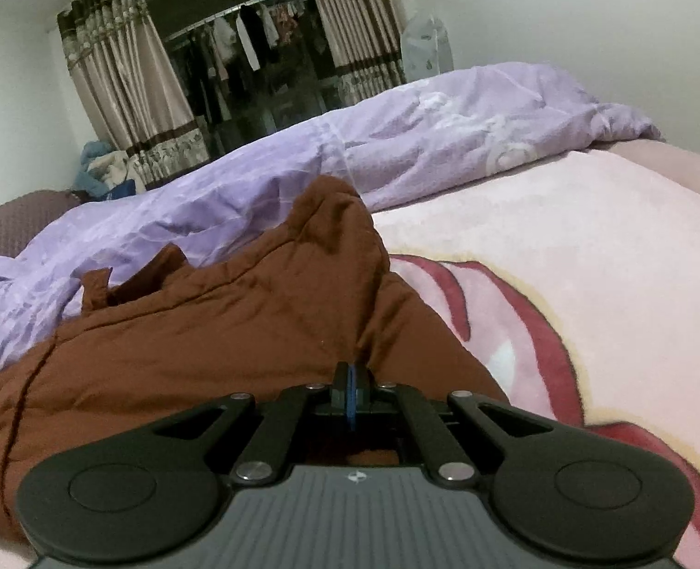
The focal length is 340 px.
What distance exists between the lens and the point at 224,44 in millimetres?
2287

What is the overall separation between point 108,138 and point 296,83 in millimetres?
1860

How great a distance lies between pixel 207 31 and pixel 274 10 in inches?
24.58

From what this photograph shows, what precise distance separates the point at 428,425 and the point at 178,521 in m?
0.057

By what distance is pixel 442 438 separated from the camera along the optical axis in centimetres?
6.6

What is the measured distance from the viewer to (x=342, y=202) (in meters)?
0.207

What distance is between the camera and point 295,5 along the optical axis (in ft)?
7.289

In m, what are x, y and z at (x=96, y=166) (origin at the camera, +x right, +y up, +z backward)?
(-1.925, 0.895, -1.946)

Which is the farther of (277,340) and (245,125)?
(245,125)

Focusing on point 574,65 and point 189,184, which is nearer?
point 189,184

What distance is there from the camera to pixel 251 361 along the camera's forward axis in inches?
6.30

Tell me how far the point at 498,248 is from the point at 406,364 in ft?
0.508

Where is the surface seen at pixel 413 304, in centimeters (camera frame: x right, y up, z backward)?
(2.9, -0.9, -15.6)

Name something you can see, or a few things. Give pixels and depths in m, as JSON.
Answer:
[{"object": "wardrobe", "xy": [244, 73], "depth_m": 2.615}, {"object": "garment", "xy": [216, 331], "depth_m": 0.180}]

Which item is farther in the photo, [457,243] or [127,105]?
[127,105]

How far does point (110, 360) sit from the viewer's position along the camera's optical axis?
0.165 meters

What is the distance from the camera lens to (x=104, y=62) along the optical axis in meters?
1.658

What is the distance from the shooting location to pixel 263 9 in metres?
2.197
